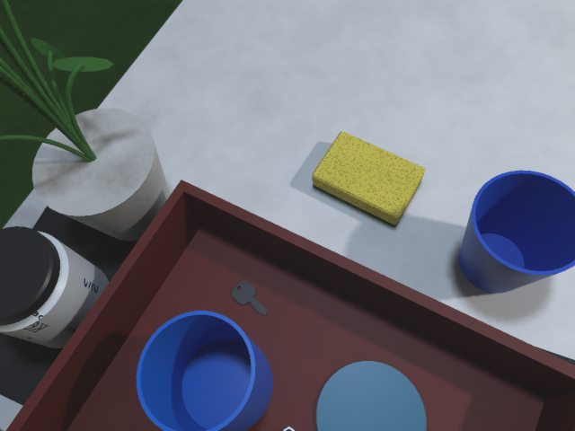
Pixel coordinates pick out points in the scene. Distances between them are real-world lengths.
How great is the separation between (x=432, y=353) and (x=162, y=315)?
10.25 inches

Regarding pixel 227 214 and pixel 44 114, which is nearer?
pixel 44 114

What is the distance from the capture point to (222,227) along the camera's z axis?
1.591 feet

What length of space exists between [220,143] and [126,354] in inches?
9.87

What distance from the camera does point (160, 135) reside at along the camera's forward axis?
0.564m

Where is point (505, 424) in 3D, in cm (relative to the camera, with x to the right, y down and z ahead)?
(18.5, 17.8, 40.2)

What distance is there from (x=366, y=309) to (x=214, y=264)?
0.159 m

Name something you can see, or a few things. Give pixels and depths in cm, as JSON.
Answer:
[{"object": "cup", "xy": [518, 232], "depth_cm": 45.2}, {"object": "sponge", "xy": [367, 178], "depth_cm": 48.4}]

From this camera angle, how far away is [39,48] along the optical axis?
37.9cm

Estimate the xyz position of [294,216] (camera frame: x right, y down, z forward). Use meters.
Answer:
(0.007, 0.001, 0.504)

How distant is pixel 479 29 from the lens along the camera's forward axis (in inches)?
23.15

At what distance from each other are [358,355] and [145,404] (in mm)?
194

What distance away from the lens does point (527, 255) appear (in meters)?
0.451

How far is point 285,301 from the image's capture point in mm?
463

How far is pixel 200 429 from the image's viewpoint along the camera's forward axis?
0.393 metres

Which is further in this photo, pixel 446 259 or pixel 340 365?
pixel 446 259

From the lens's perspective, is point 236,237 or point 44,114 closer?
point 44,114

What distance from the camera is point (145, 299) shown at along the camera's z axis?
0.463 metres
